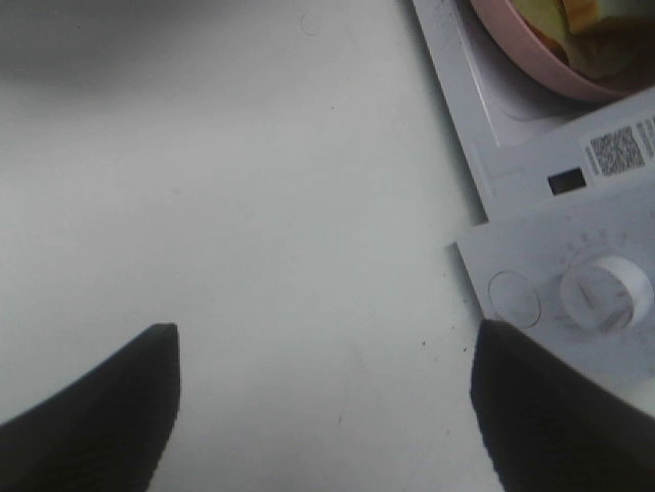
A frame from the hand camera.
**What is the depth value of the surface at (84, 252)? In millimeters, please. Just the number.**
249

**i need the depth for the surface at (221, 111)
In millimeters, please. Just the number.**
300

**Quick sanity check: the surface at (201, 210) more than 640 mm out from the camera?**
No

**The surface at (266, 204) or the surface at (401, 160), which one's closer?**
surface at (266, 204)

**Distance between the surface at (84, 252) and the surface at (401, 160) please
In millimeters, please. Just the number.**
209

